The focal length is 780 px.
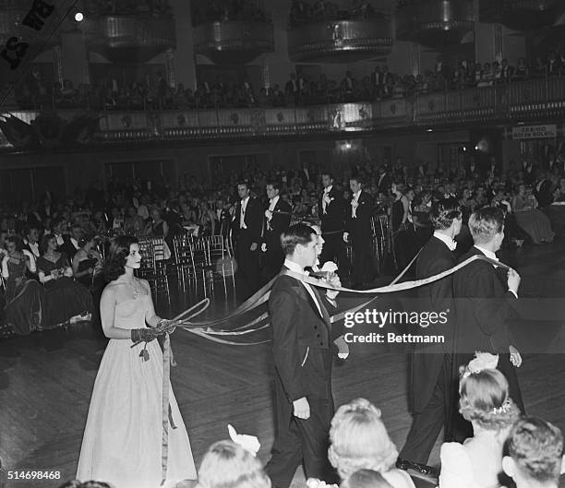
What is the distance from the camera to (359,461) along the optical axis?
2.87 m

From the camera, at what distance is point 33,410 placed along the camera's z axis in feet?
22.1

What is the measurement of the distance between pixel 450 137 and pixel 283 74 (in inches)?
232

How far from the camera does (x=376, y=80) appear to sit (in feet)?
80.8

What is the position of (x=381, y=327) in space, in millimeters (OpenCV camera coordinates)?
(1205, 1009, 9477)

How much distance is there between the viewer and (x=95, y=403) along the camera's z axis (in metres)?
4.71

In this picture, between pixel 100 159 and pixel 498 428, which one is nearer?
pixel 498 428

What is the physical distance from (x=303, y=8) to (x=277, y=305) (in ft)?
70.6

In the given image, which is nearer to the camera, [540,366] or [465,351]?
[465,351]

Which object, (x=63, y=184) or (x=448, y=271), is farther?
(x=63, y=184)

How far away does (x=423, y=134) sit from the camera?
25094 mm

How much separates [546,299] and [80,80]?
644 inches

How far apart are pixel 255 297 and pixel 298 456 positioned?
1155 mm

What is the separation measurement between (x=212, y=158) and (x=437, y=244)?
19615mm

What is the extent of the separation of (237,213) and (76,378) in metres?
4.94

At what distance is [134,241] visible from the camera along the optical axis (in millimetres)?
4840

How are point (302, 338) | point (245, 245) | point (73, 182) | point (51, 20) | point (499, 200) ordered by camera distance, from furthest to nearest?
1. point (73, 182)
2. point (499, 200)
3. point (245, 245)
4. point (51, 20)
5. point (302, 338)

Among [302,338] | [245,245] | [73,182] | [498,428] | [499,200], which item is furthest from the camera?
[73,182]

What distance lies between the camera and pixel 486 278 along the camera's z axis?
457 cm

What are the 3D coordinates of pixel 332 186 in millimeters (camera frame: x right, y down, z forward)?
(826, -940, 12820)

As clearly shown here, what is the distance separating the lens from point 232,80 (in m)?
25.8

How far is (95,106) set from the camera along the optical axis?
20.6 meters

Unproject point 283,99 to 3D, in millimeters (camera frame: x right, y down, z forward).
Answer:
(42, -4358, 23469)
